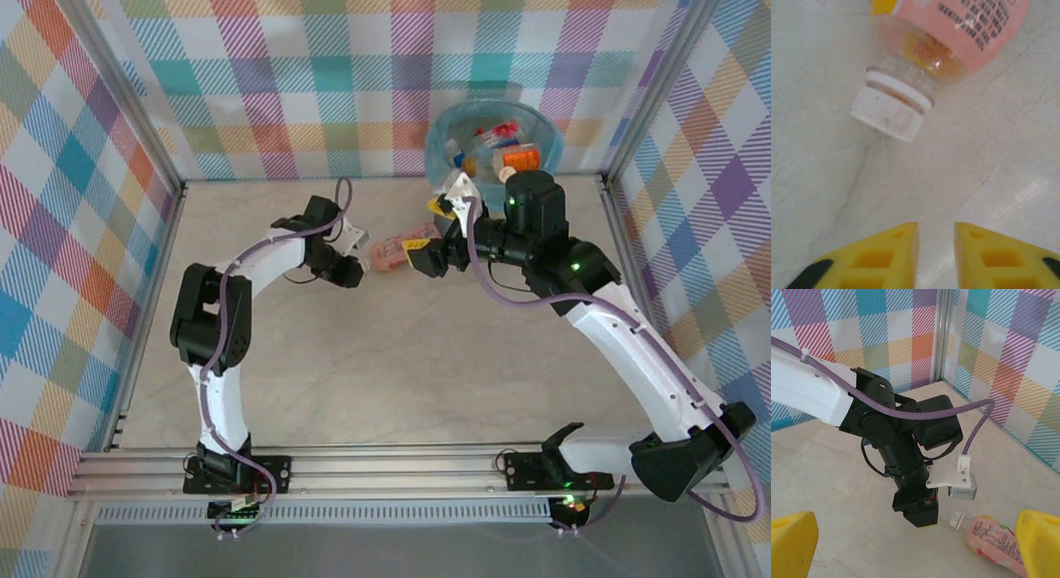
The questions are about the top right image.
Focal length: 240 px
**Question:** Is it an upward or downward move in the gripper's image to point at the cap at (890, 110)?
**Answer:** That's a move up.

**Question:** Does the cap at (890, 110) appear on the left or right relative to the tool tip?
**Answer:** It's left for the cap at (890, 110).

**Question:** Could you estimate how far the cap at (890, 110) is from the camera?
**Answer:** I'd say 3.6in.

